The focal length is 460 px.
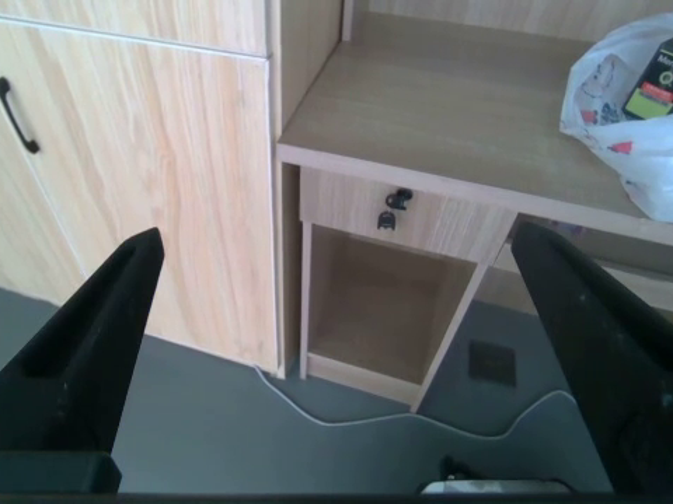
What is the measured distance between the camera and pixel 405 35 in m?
0.774

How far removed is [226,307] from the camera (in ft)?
2.754

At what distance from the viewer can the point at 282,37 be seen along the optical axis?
0.496 metres

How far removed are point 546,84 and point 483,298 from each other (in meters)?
0.613

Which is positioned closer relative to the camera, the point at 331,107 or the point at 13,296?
the point at 331,107

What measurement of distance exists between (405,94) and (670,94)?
322 millimetres

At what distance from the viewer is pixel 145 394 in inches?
38.23

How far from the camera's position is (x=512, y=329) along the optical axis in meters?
1.145

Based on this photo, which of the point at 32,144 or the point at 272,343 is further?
the point at 272,343

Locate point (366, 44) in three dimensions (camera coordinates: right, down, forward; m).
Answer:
(0.045, -0.331, 0.749)

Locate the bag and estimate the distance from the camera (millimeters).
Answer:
[672,154], 499 millimeters

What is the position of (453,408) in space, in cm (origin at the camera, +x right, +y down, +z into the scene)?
(24.7, 33.8, 101.6)

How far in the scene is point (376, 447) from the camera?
0.952m

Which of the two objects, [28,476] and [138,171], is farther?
[138,171]

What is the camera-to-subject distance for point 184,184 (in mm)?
645

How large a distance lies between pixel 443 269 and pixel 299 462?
1.772 ft

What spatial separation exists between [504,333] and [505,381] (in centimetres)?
12.1

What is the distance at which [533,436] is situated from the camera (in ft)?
3.259
